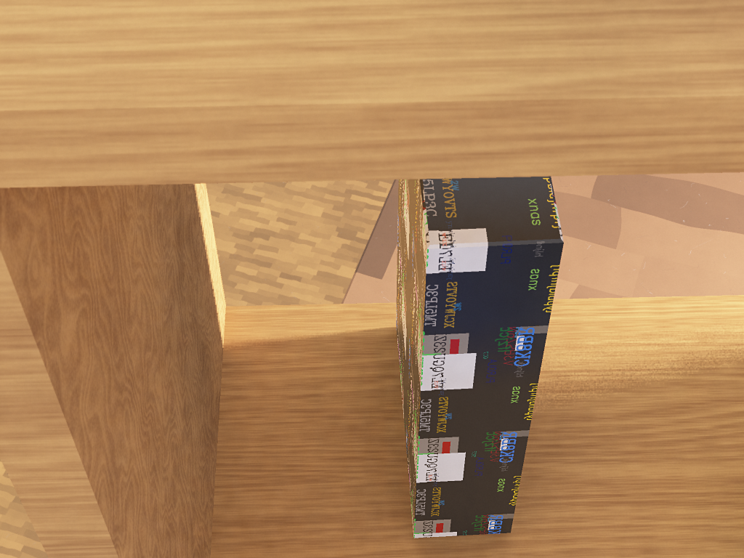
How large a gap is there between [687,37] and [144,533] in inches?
8.39

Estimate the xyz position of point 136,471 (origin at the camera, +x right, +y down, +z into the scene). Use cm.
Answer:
(-6.3, 5.1, 32.8)

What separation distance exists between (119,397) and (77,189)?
2.51 inches

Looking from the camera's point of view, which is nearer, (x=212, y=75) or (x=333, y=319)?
(x=212, y=75)

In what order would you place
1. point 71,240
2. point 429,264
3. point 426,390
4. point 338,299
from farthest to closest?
point 338,299, point 426,390, point 429,264, point 71,240

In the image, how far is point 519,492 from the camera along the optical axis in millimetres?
497

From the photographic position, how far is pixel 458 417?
41.5 centimetres

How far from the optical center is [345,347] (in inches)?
21.30

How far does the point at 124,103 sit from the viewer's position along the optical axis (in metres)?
0.184

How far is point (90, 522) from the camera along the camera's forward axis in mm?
287

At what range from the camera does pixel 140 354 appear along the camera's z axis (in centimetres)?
33.8

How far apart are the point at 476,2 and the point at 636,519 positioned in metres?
0.335

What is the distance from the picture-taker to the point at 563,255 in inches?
39.37

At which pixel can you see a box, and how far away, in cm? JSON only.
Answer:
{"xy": [471, 341], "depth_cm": 38.0}

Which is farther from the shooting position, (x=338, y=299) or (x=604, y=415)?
(x=338, y=299)

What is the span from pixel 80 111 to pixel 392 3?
2.06 inches

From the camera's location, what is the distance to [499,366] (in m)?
0.392

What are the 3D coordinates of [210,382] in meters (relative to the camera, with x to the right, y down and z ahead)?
(-0.064, 0.041, 0.492)
